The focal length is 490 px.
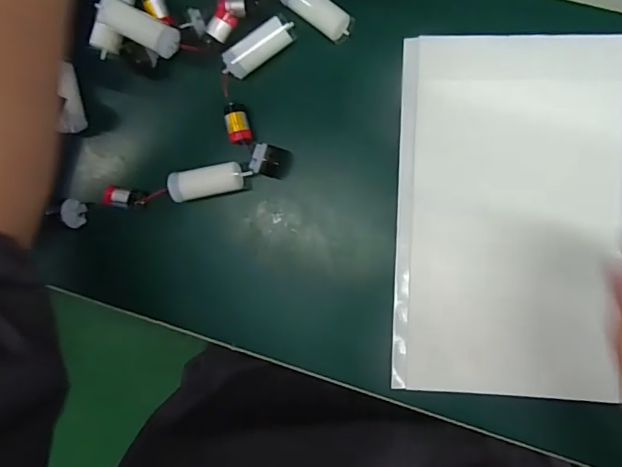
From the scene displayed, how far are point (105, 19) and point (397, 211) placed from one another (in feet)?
0.803

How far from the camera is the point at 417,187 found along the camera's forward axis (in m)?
0.328

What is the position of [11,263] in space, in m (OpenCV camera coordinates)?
(-0.153, 0.015, 0.268)

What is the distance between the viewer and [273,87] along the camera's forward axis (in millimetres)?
348

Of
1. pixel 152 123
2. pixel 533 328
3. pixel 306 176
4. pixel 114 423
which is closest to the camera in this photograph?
pixel 533 328

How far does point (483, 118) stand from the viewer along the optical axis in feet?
1.039

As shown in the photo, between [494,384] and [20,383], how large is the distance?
10.37 inches

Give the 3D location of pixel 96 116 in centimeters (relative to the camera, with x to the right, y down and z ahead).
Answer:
(-16.2, -9.0, 38.3)

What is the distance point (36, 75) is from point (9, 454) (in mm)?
173

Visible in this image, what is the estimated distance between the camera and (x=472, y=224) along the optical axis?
322 mm

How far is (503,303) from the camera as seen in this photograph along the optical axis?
314 mm

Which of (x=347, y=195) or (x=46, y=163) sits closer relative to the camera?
(x=46, y=163)

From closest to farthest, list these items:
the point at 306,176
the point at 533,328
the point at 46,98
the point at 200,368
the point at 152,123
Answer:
the point at 46,98 < the point at 533,328 < the point at 306,176 < the point at 152,123 < the point at 200,368

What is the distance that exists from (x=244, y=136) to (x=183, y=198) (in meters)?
0.061

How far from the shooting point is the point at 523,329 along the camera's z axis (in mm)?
308

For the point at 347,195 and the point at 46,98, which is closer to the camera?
the point at 46,98

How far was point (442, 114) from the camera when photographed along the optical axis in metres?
0.321

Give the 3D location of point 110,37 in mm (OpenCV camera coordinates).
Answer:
(-141, -141, 356)

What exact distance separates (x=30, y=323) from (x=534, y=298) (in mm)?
291

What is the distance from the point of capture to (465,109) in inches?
12.53

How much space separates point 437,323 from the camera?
324 mm

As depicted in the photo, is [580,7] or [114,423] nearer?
[580,7]

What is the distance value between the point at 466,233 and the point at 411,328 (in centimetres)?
7.4
